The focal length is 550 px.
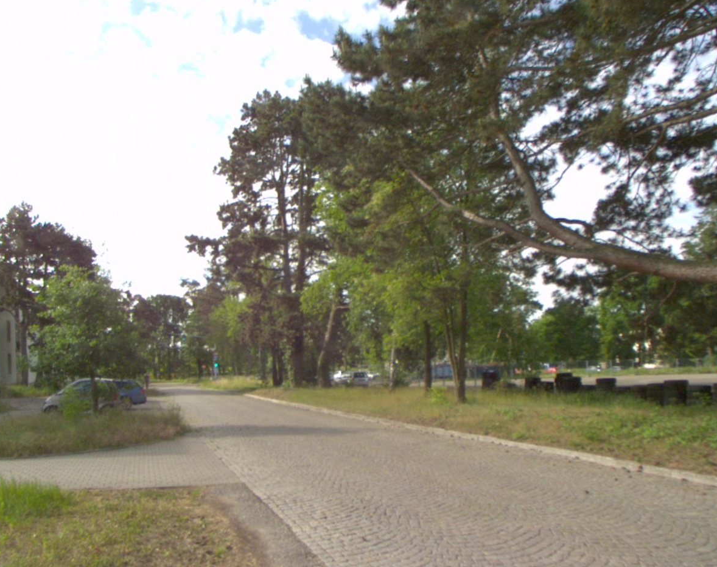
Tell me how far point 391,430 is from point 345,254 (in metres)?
5.19

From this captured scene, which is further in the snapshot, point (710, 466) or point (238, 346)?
point (238, 346)

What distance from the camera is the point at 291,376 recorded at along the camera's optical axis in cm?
4340

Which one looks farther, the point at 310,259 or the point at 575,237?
the point at 310,259

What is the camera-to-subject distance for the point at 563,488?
7564 mm

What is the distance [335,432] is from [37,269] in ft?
137

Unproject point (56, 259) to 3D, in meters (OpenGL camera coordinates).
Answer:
(-27.43, 2.20, -47.91)

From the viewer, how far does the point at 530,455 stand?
1064cm

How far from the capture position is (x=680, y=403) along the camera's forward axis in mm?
17395

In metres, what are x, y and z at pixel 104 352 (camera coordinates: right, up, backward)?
(-7.26, -1.91, -14.85)

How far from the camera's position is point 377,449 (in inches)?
440

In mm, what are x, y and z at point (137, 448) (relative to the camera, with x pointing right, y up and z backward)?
(-5106, -3735, -11699)

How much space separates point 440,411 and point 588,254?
6.41m

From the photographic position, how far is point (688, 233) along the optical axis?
15190 millimetres

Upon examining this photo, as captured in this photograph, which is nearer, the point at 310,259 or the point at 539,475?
the point at 539,475

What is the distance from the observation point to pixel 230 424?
17.3 m

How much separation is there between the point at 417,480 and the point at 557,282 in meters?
11.3

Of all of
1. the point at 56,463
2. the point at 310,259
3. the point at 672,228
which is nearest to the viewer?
the point at 56,463

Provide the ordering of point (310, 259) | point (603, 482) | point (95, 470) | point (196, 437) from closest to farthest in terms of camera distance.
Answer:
1. point (603, 482)
2. point (95, 470)
3. point (196, 437)
4. point (310, 259)

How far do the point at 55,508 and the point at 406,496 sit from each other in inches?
172

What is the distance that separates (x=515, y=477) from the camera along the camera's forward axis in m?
8.26

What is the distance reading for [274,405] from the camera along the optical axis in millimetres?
26495

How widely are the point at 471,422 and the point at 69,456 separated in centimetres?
949
